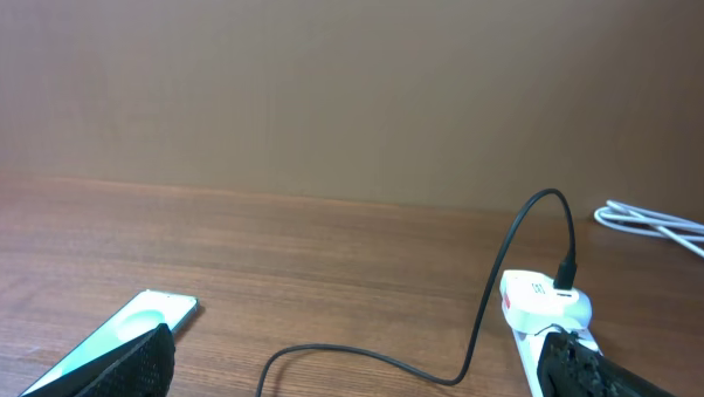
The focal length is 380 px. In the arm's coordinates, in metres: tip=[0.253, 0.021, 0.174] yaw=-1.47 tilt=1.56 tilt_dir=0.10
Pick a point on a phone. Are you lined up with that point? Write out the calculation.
Phone: at (154, 308)
Where the gripper would land if it went straight down: below the image
Offset right in the image ≈ -0.195 m
Offset up in the image ≈ 0.223 m
Image right, in the arm's axes = (cos(yaw), sin(yaw)) = (cos(-1.47), sin(-1.47)) = (0.101, -0.995)
Image up, in the arm's axes = (-sin(yaw), cos(yaw)) = (0.995, 0.101)
Move = offset right * image right + offset up * image up = -0.195 * (0.101, -0.995) + 0.223 * (0.995, 0.101) = (0.202, 0.217) m
Goal = tip + move = (0.253, 0.021) + (0.202, 0.217) = (0.455, 0.238) m
Length of the move = sqrt(0.202^2 + 0.217^2) = 0.296 m
Lined up (within 0.02 m)? 0.296 >= 0.02, so no
